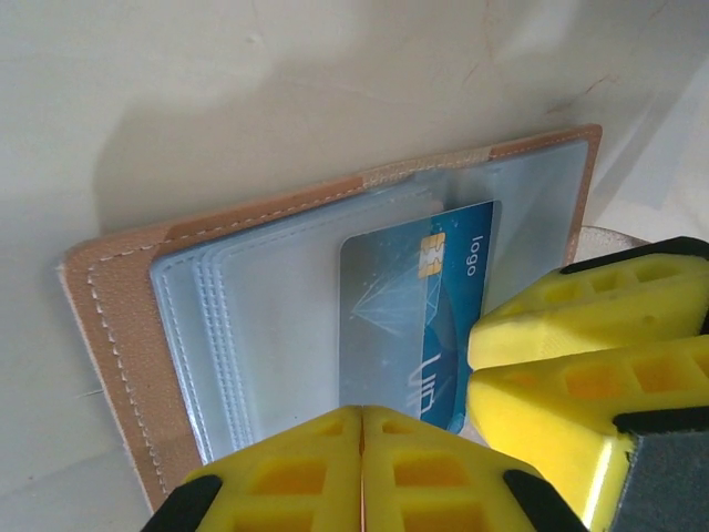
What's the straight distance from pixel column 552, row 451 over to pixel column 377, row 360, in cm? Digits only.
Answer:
4.4
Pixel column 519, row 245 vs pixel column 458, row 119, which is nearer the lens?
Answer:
pixel column 458, row 119
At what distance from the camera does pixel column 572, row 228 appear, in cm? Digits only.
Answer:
15.6
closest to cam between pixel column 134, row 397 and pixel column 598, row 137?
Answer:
pixel column 134, row 397
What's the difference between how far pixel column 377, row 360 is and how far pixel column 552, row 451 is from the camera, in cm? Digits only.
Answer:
2.1
